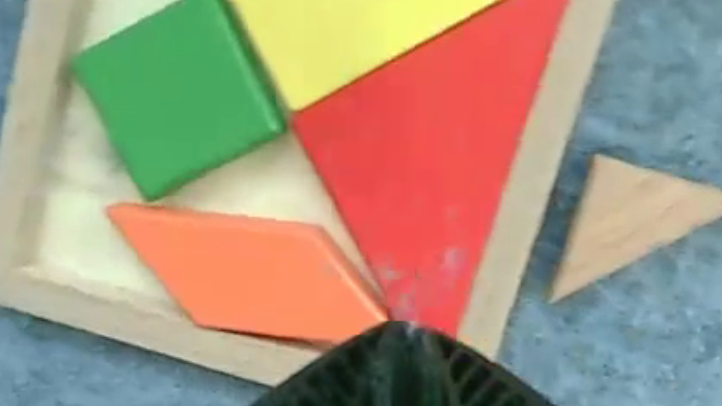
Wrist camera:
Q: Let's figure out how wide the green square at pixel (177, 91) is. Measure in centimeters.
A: 4 centimeters
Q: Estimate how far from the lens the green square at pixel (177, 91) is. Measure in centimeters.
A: 17 centimeters
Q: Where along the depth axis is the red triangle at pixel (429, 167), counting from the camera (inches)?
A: 7 inches
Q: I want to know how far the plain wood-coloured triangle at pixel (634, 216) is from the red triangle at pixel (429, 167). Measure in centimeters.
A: 5 centimeters
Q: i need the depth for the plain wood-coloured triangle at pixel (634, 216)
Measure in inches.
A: 7 inches
